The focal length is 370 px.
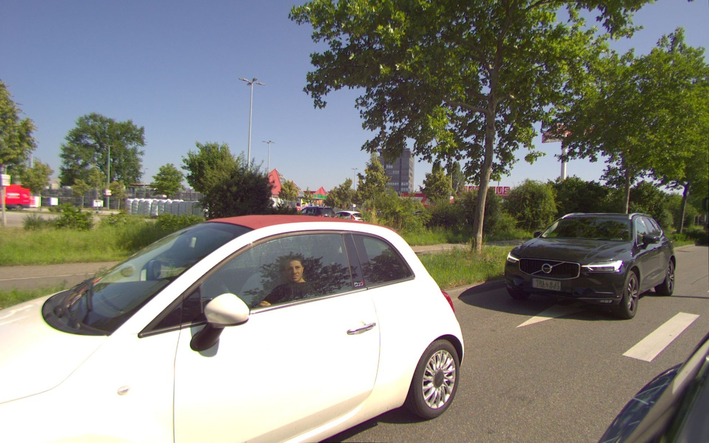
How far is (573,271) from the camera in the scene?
576 centimetres

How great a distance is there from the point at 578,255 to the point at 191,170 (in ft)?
109

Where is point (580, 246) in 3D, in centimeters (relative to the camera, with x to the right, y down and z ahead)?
(365, 44, 580)

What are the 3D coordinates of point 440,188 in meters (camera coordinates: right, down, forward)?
(8.17, -2.51, 32.90)

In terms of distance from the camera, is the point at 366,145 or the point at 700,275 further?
the point at 700,275

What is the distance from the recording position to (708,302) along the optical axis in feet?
21.9

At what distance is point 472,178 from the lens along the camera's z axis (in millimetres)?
13626

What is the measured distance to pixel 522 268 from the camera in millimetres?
6183

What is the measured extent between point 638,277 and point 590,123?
20.1 m

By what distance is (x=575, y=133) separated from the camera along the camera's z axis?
19.6 m

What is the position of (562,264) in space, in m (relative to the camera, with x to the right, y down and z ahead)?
(3.34, 0.71, 5.75)

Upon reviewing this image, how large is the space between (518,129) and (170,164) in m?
56.9

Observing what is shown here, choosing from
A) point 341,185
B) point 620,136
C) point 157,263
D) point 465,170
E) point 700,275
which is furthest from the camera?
point 341,185

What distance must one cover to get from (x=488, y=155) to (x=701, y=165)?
26.0 meters

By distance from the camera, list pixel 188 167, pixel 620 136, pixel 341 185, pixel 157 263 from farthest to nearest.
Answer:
pixel 341 185
pixel 188 167
pixel 620 136
pixel 157 263

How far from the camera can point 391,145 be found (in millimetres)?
12189

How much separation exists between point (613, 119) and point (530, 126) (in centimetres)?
991

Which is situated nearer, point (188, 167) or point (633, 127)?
point (633, 127)

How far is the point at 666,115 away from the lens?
1783 centimetres

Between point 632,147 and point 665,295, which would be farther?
point 632,147

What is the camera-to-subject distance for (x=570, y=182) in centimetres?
3470

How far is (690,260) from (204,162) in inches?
1280

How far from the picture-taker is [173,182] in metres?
56.6
